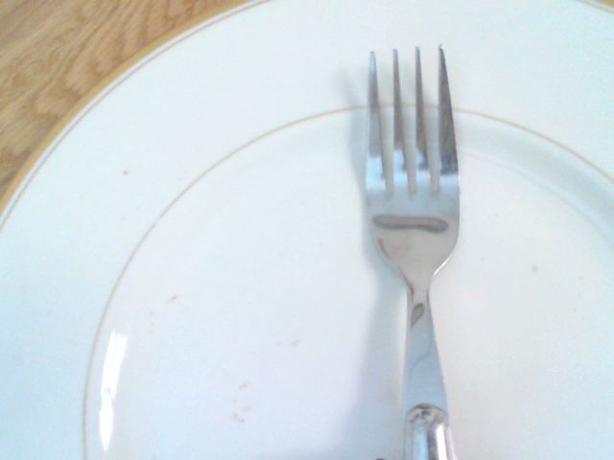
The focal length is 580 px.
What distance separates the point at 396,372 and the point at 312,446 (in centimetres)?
3.0

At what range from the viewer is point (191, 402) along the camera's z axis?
0.532 feet

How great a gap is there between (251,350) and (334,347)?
0.02 m

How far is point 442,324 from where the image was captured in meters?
0.16

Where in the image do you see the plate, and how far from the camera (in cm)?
[230,287], 17.0 cm

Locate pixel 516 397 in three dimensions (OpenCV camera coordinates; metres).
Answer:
(0.055, 0.046, 0.155)

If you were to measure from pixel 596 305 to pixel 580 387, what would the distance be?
22mm

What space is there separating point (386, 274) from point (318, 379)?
0.115 ft

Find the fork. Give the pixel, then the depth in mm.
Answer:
[415,219], 166 mm

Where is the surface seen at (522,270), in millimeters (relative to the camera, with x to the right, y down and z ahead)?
(60, 13, 164)

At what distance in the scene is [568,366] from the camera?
15.6 cm

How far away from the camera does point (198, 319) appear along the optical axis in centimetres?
16.8

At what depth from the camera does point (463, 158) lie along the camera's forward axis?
0.572 ft

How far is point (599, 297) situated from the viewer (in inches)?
6.28

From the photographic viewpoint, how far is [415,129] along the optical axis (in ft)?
0.56

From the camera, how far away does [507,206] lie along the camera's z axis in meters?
0.17
